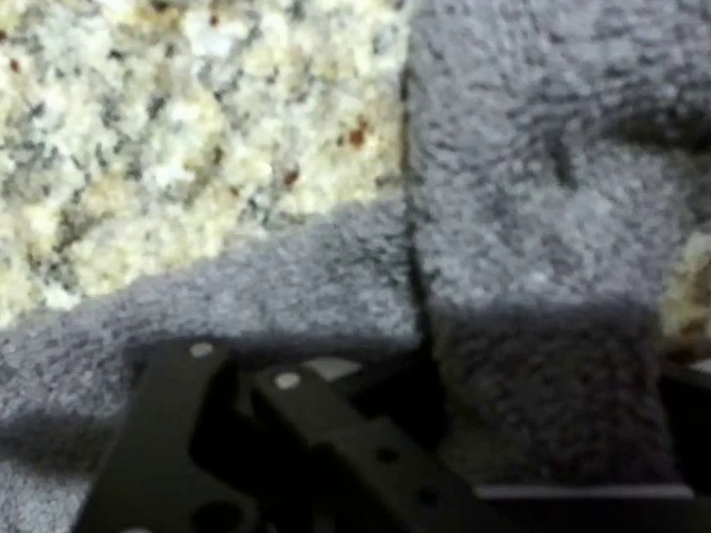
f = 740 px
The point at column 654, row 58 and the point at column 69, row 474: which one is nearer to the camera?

Pretty sure it's the point at column 654, row 58.

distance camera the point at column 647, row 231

It's 11.9 cm away.

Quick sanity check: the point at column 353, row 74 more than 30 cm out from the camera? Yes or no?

No.

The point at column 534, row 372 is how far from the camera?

Close to 11.9 cm.

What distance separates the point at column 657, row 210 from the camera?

About 12.0 cm from the camera.

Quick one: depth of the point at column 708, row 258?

I'd estimate 13.8 cm.

